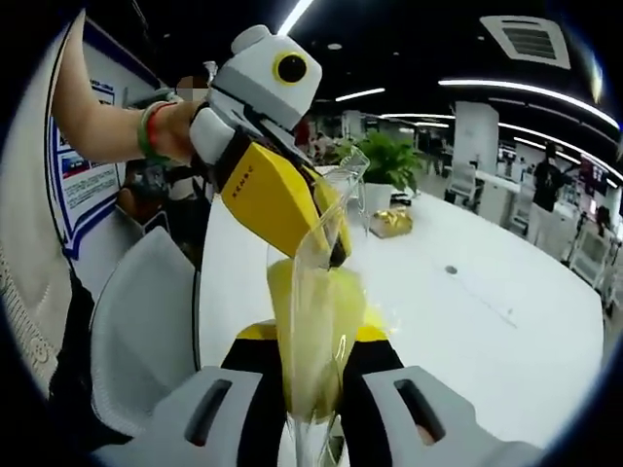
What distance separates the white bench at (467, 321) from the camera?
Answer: 29.8 cm
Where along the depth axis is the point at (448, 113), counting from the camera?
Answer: 372.7 cm
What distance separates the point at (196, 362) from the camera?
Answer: 27.0 cm
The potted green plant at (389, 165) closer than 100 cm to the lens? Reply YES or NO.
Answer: YES
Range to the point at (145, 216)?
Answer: 137.5 cm
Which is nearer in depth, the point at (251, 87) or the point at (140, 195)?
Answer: the point at (251, 87)
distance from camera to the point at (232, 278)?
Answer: 45.6 cm
